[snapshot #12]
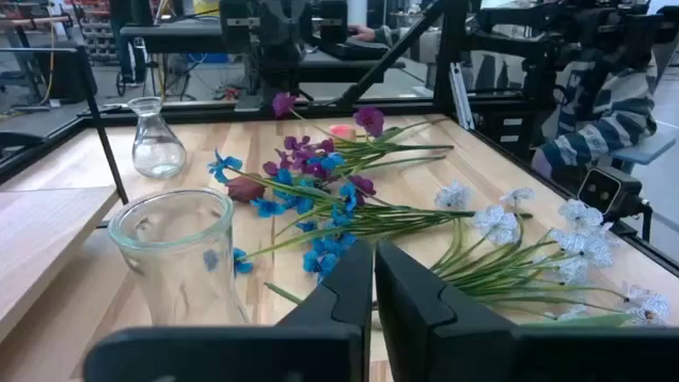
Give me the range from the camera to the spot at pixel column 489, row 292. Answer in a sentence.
The photo places the spot at pixel column 489, row 292 at a depth of 294 millimeters.
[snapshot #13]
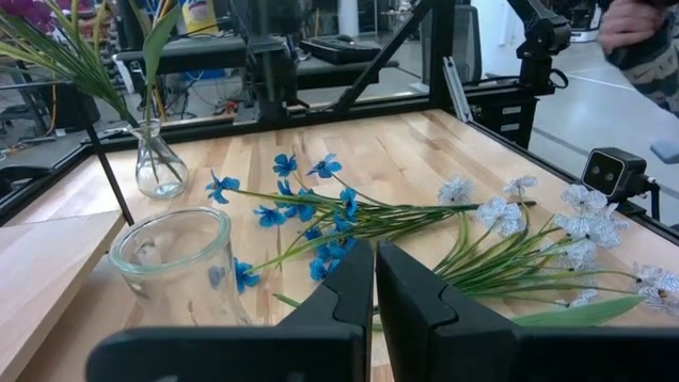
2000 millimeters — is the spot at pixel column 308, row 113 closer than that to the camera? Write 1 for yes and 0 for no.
1
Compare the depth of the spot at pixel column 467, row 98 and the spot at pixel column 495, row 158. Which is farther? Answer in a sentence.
Between the spot at pixel column 495, row 158 and the spot at pixel column 467, row 98, the one that lies farther from the camera is the spot at pixel column 467, row 98.
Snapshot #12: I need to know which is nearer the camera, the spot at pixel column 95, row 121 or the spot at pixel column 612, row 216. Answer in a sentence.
Between the spot at pixel column 95, row 121 and the spot at pixel column 612, row 216, the one more in the foreground is the spot at pixel column 95, row 121.
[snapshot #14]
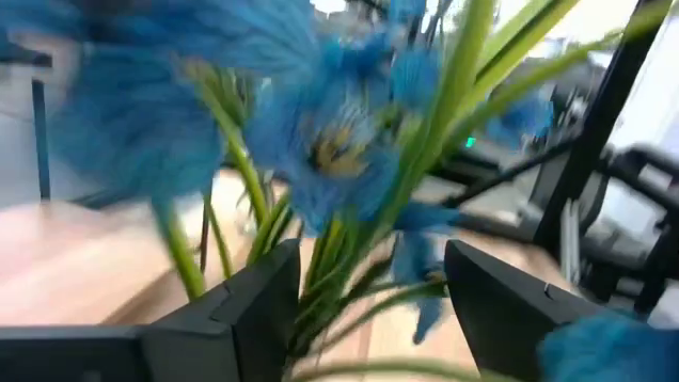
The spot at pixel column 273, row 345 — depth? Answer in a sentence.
Measured from the camera, the spot at pixel column 273, row 345 is 79 millimeters away.
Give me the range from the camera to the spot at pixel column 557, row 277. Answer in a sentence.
The z-distance from the camera to the spot at pixel column 557, row 277 is 577 millimeters.
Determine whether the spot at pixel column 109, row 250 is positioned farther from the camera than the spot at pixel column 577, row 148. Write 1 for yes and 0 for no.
0
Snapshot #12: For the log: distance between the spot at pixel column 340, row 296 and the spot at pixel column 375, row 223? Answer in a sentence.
The real-world distance between the spot at pixel column 340, row 296 and the spot at pixel column 375, row 223 is approximately 315 millimeters.
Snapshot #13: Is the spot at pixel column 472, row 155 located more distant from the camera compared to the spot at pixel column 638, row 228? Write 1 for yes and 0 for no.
1
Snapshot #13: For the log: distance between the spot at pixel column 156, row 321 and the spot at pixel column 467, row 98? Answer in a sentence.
The Euclidean distance from the spot at pixel column 156, row 321 to the spot at pixel column 467, row 98 measures 802 millimeters.
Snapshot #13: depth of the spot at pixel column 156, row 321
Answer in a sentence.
The estimated depth of the spot at pixel column 156, row 321 from the camera is 150 millimeters.
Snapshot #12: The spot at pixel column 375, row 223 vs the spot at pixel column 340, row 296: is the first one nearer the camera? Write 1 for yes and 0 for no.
0
